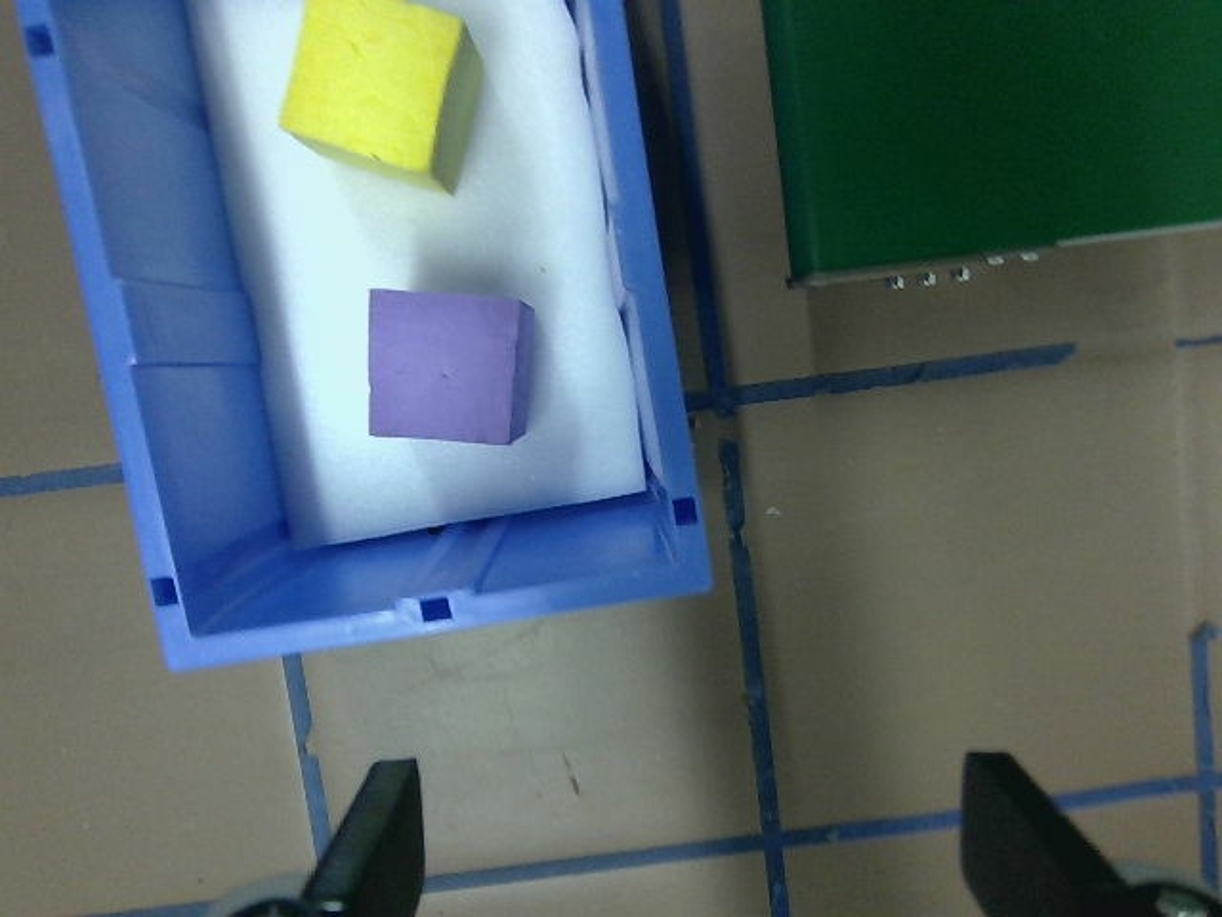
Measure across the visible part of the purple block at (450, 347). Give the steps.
True span ≈ 6.0 cm
Edges: (445, 440), (453, 293)
Apparent span = √((453 − 445)² + (440 − 293)²) = 147 px
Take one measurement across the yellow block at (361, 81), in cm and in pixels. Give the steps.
True span ≈ 7.7 cm
Edges: (292, 66), (475, 106)
Apparent span = √((475 − 292)² + (106 − 66)²) = 187 px
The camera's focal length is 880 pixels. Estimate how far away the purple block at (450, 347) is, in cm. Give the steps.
Depth = focal length × true span / apparent span = 880 × 6.0 / 147 = 35.9 cm
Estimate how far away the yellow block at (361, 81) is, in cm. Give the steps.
Depth = focal length × true span / apparent span = 880 × 7.7 / 187 = 36.2 cm
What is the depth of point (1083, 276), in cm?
44.8
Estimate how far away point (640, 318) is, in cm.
31.2
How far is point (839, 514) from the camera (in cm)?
46.1
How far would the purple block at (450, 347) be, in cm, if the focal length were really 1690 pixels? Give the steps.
Depth = focal length × true span / apparent span = 1690 × 6.0 / 147 = 69.0 cm
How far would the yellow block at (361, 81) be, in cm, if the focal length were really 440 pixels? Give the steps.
Depth = focal length × true span / apparent span = 440 × 7.7 / 187 = 18.1 cm
